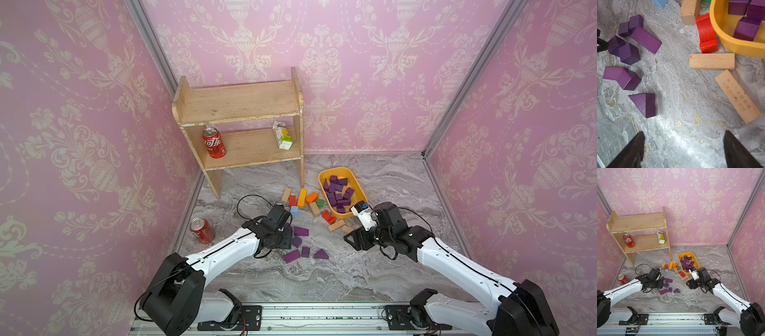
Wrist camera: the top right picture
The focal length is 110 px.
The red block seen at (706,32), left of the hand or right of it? Right
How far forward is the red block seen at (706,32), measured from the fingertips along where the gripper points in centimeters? 15.2 cm
